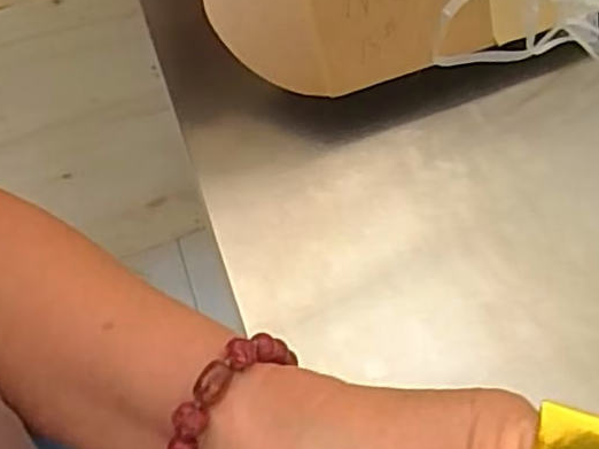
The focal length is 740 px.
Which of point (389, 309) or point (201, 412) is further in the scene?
point (389, 309)

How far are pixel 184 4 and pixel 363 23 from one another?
90 millimetres

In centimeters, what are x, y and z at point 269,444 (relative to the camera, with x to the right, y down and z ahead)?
(-0.9, 6.7, 23.8)

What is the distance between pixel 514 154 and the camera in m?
0.373

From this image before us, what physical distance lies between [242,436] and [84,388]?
75mm

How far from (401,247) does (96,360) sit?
0.470ft

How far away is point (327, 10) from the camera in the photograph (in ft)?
1.125

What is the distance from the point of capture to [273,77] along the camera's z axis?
368 mm

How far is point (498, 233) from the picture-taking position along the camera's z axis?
0.350 metres

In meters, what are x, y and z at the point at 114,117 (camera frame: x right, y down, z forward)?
(-0.223, -0.130, 0.881)

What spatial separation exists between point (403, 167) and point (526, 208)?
6.2 centimetres

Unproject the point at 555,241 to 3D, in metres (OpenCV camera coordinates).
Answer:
(0.119, 0.007, 0.348)

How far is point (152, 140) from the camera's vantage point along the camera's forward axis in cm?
94.2

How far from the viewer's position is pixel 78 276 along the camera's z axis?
0.994 ft

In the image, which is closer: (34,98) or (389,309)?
(389,309)

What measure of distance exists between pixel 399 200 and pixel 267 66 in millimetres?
93

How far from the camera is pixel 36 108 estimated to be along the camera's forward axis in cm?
81.9

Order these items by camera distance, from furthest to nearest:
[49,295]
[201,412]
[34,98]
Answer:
[34,98], [49,295], [201,412]

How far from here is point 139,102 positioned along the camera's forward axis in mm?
874

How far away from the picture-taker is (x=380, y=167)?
1.223 ft

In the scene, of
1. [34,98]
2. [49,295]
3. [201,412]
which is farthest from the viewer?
[34,98]
